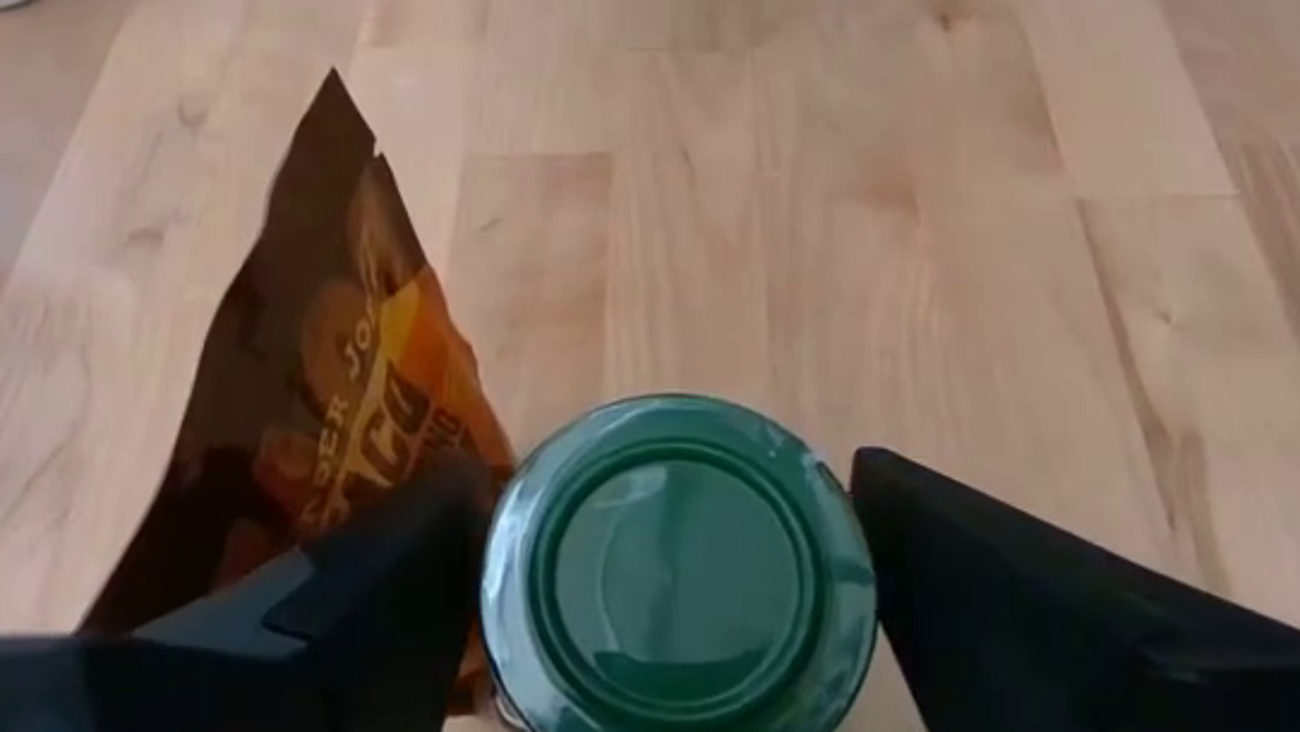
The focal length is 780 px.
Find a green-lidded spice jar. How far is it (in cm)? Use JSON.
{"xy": [677, 565], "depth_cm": 8.5}
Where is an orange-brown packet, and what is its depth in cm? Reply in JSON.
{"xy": [339, 399], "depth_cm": 10.7}
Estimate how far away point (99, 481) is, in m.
0.21
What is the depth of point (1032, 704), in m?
0.07
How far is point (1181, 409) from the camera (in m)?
0.20
